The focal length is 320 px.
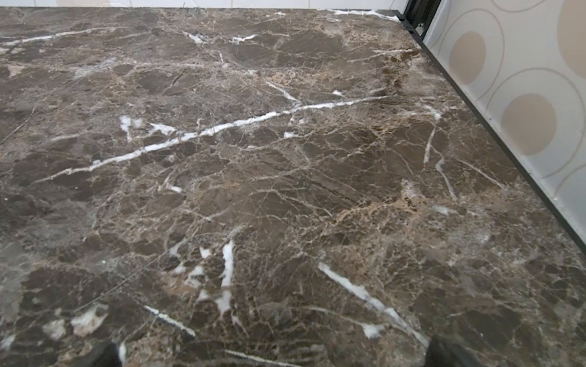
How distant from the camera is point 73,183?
0.195m

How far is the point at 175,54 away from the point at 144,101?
69mm

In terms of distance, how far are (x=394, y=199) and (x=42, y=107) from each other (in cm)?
27.1

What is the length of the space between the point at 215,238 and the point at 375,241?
100 millimetres

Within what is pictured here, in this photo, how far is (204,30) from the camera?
0.321 m

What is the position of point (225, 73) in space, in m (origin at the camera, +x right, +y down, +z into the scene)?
(-0.063, -0.095, 0.282)

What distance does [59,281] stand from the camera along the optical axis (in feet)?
0.526

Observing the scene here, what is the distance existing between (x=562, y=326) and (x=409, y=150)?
0.135m

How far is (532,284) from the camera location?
20.1 cm

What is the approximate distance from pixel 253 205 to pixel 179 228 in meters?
0.047

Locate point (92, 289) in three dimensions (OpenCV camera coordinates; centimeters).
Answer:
(-10.6, 5.2, 16.0)

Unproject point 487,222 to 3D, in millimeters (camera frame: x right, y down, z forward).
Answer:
(132, 24, 224)

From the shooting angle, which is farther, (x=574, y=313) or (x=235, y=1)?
(x=235, y=1)

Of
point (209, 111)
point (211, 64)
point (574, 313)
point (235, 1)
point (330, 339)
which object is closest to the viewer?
point (330, 339)

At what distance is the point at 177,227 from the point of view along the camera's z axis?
0.617 feet

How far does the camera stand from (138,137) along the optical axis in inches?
8.84

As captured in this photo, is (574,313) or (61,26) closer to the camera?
(574,313)

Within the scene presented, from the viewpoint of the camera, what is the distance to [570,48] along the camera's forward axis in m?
0.289

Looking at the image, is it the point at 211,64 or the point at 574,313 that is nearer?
the point at 574,313

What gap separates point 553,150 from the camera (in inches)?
12.17

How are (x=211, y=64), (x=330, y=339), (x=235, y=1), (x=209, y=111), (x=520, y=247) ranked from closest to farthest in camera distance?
(x=330, y=339) < (x=520, y=247) < (x=209, y=111) < (x=211, y=64) < (x=235, y=1)

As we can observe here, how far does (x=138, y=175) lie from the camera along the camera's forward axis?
0.674ft

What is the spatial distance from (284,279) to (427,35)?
0.419 m
